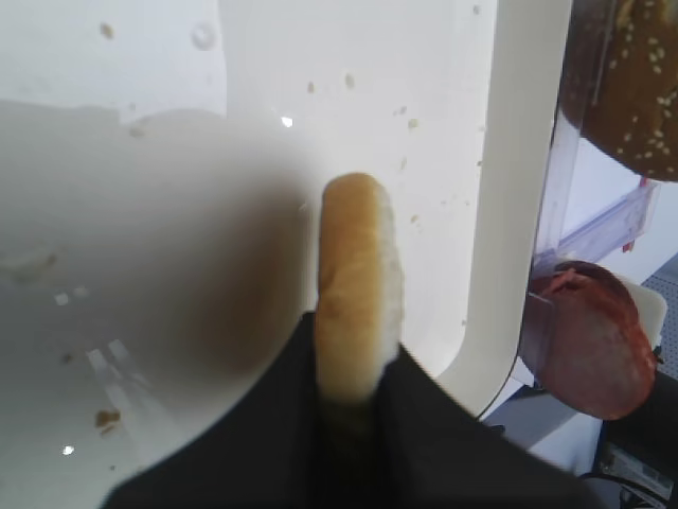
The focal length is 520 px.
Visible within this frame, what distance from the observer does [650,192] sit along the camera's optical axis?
0.357 m

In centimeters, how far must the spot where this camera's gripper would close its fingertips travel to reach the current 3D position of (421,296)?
10.7

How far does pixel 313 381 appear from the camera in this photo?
88 mm

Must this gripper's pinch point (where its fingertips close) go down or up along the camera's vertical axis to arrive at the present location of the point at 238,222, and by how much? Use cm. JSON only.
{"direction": "up", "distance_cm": 3.0}

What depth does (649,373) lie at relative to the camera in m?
0.220

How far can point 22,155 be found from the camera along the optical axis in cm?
10.6

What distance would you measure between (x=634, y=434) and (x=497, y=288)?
254 millimetres

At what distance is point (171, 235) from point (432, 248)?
0.381ft

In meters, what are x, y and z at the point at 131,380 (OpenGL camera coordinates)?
(-0.056, -0.040, -0.141)

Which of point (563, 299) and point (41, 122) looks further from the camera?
point (563, 299)

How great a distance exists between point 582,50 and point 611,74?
1.4 cm

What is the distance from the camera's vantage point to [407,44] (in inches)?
6.51

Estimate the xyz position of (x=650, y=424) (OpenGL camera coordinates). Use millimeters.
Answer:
(232, -145, -390)

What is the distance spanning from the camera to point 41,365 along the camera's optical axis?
0.405 ft

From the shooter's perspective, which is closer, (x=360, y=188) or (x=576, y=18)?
(x=360, y=188)

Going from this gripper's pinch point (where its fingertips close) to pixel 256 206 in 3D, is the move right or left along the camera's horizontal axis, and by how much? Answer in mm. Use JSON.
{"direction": "left", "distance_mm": 25}

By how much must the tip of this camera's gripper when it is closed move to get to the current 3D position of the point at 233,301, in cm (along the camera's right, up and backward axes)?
(-3.3, 0.7, -3.3)

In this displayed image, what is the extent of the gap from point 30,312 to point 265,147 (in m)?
0.069

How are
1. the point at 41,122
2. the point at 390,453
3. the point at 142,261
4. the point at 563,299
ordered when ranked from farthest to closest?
the point at 563,299 → the point at 142,261 → the point at 41,122 → the point at 390,453

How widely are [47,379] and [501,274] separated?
181 millimetres

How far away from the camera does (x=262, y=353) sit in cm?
17.0

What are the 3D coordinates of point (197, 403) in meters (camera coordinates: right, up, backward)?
(-0.044, -0.053, -0.159)

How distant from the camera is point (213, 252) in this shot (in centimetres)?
14.4

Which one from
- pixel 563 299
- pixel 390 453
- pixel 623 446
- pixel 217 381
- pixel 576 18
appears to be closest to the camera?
pixel 390 453

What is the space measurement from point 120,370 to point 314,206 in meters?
0.071

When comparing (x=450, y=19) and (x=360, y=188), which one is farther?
(x=450, y=19)

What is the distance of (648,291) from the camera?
256 millimetres
